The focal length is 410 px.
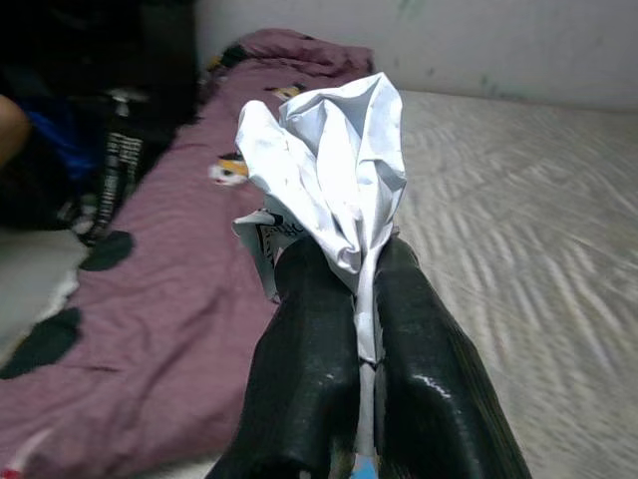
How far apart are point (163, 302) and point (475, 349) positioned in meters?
0.470

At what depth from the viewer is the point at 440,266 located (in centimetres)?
65.1

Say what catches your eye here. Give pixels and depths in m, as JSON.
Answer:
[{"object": "crumpled white paper", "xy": [334, 191], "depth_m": 0.084}]

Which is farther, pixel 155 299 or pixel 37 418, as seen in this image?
pixel 155 299

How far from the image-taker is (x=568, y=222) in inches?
31.05

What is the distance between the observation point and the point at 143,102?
1097 mm

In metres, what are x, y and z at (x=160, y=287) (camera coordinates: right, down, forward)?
(-0.199, 0.066, 0.513)

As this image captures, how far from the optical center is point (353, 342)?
6.1 centimetres

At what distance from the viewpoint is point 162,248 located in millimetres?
596

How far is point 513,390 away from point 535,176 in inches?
24.15

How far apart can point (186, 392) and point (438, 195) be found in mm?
622

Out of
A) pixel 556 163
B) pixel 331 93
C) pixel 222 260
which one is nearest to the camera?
pixel 331 93

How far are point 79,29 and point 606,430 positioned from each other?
1.236 meters

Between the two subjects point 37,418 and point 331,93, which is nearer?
point 331,93

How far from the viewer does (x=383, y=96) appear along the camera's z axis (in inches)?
3.93

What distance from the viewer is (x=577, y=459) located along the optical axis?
42.4 centimetres

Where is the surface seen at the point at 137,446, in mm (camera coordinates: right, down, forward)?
(-159, 185, 356)

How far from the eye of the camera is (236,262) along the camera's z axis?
572mm
